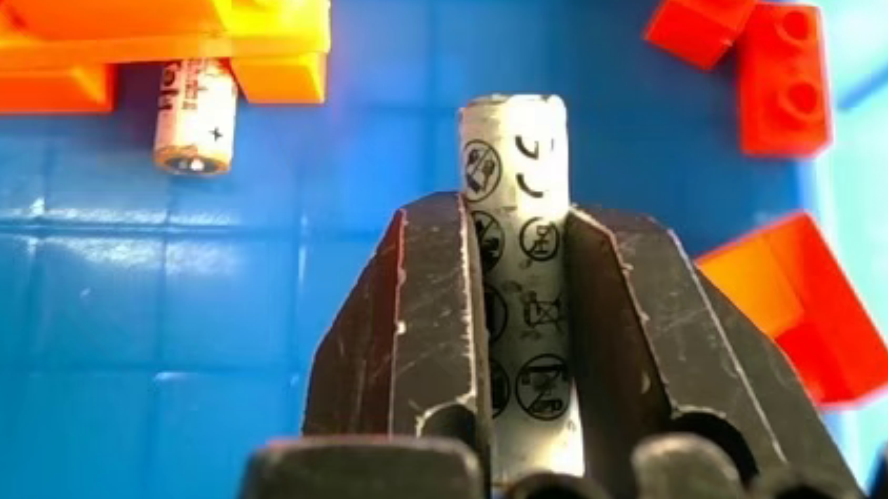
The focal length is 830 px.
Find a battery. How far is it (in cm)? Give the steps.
Position in the image: (198, 91)
Endpoints: (159, 114), (234, 120)
Apparent size = √((234 − 159)² + (120 − 114)²) = 75 px
True size ≈ 1.4 cm
Distance from the camera = focal length × true size ÷ apparent size = 830 × 1.4 ÷ 75 = 15.5 cm
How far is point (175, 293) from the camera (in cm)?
15.6
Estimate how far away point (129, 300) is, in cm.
15.5
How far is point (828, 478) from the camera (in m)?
0.059
